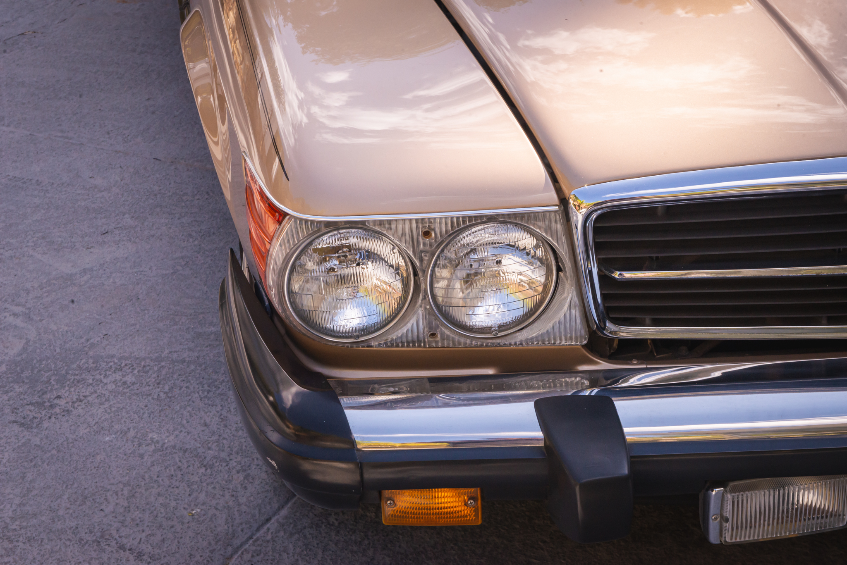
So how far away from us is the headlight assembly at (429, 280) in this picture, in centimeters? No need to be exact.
110 cm

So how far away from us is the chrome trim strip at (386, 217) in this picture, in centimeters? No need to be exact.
106 cm

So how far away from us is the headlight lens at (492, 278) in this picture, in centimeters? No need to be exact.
111 cm

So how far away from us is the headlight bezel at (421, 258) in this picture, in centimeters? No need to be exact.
109 cm

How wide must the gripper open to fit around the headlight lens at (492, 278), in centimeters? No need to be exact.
14 cm

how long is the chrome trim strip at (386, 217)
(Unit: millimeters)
311 mm

